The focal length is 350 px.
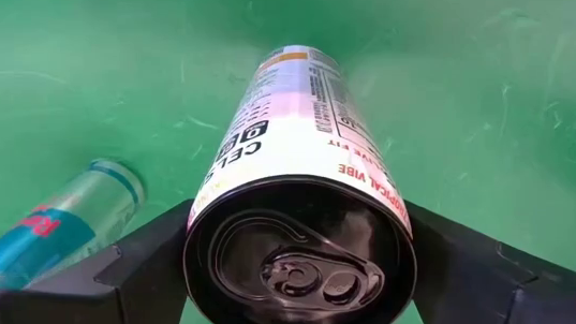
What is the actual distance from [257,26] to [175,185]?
139 millimetres

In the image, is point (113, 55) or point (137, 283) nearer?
point (137, 283)

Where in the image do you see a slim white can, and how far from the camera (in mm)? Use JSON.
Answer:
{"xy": [298, 193], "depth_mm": 77}

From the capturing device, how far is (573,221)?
0.254 metres

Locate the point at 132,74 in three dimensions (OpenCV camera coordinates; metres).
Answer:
(-0.108, -0.060, 0.235)

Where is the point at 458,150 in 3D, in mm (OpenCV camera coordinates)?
(114, -8, 238)

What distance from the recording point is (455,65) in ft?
0.701

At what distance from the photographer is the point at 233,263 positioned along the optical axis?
3.28 inches

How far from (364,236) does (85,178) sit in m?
0.228

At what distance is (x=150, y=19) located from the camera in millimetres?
216

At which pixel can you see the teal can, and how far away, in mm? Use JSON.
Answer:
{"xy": [47, 230], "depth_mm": 189}

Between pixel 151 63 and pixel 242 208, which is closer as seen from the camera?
pixel 242 208

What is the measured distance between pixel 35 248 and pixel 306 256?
0.563ft

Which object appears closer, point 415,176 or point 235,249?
point 235,249

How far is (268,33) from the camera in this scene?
215mm

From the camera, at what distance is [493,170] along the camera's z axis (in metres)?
0.242

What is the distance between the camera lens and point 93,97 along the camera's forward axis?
0.245m

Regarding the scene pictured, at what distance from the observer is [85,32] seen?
0.735 ft

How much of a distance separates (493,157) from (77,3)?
0.954ft
